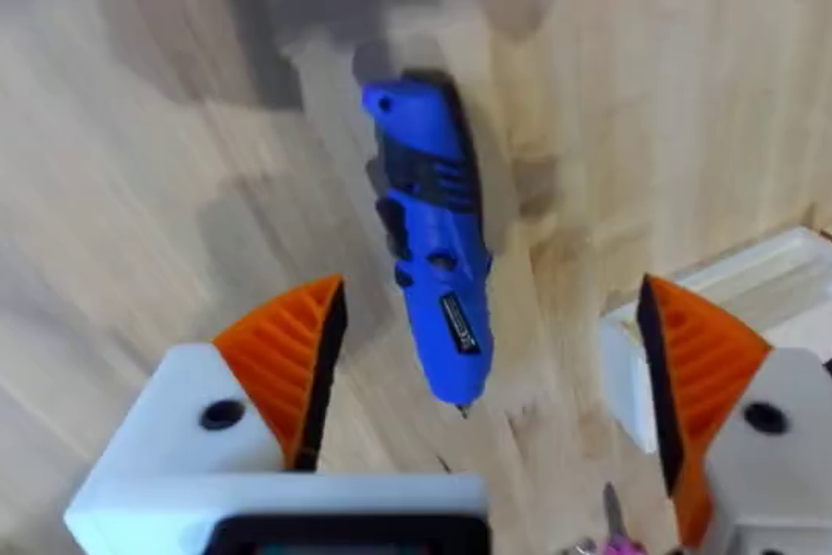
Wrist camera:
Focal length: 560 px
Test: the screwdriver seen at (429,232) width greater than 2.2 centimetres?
yes

